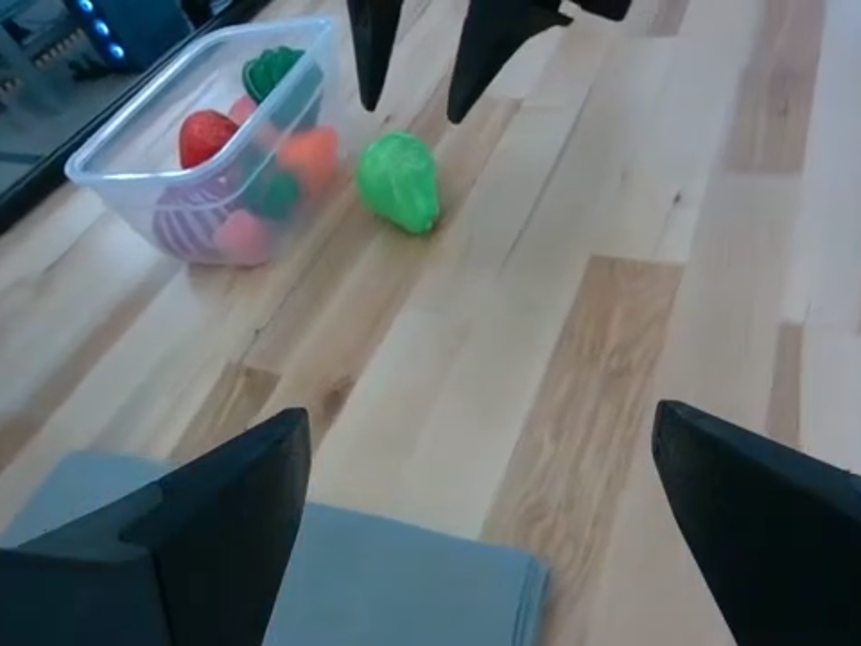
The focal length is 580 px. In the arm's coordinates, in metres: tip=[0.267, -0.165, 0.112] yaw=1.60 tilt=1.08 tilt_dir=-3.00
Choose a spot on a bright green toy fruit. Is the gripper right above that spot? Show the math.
Bright green toy fruit: pixel (397, 185)
Going straight down, the gripper lands at: (530, 610)
Offset right in the picture ≈ -0.047 m
Offset up in the picture ≈ 0.225 m
Picture right, in the arm's axes = (cos(yaw), sin(yaw)) = (cos(1.60), sin(1.60)) = (-0.029, 1.000)
Picture up, in the arm's axes = (-sin(yaw), cos(yaw)) = (-1.000, -0.029)
Move = offset right × picture right + offset up × picture up = -0.047 × (-0.029, 1.000) + 0.225 × (-1.000, -0.029) = (-0.224, -0.054) m
Target = tip + move = (0.267, -0.165) + (-0.224, -0.054) = (0.043, -0.219) m
Length of the move = √((-0.224)² + (-0.054)²) = 0.230 m
Lined up (within 0.02 m)? 0.230 ≥ 0.02, so no
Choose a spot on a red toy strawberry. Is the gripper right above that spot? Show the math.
Red toy strawberry: pixel (210, 128)
Going straight down, the gripper lands at: (530, 610)
Offset right in the picture ≈ -0.171 m
Offset up in the picture ≈ 0.296 m
Picture right, in the arm's axes = (cos(yaw), sin(yaw)) = (cos(1.60), sin(1.60)) = (-0.029, 1.000)
Picture up, in the arm's axes = (-sin(yaw), cos(yaw)) = (-1.000, -0.029)
Move = offset right × picture right + offset up × picture up = -0.171 × (-0.029, 1.000) + 0.296 × (-1.000, -0.029) = (-0.291, -0.180) m
Target = tip + move = (0.267, -0.165) + (-0.291, -0.180) = (-0.024, -0.345) m
Length of the move = √((-0.291)² + (-0.180)²) = 0.342 m
Lined up (within 0.02 m)? 0.342 ≥ 0.02, so no
